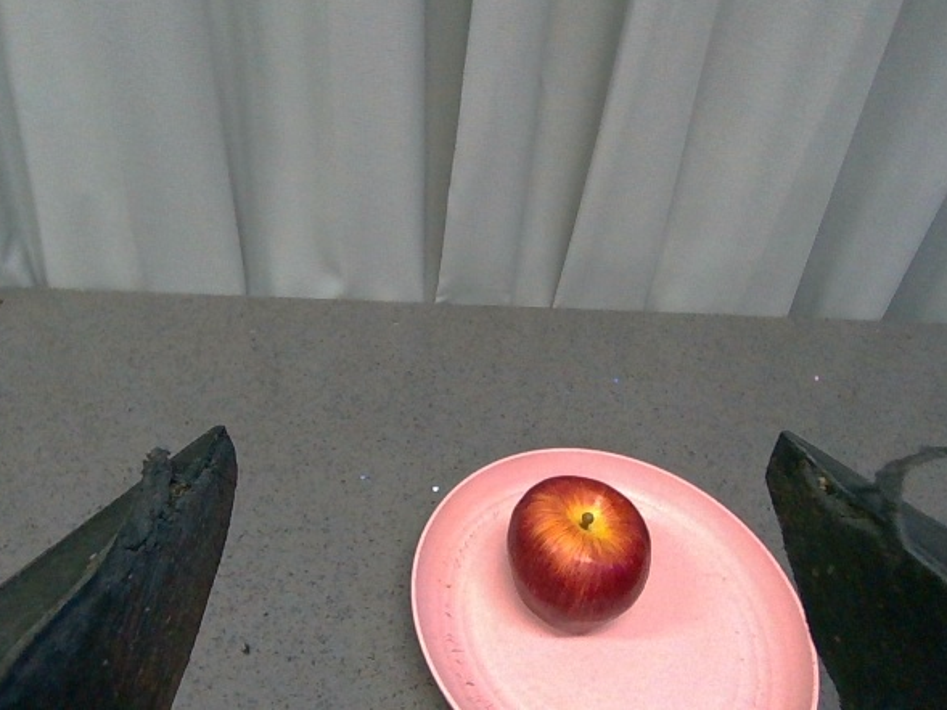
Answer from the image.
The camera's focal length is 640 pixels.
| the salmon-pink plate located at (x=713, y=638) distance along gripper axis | 0.152 metres. |
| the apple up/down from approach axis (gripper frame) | 0.199 metres down. |
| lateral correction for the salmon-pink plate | 0.150 metres to the right. |
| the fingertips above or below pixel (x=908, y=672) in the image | Above. |
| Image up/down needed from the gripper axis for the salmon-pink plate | Down. |
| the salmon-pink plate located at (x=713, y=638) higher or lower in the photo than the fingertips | Lower. |
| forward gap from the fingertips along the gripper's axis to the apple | 0.167 metres. |
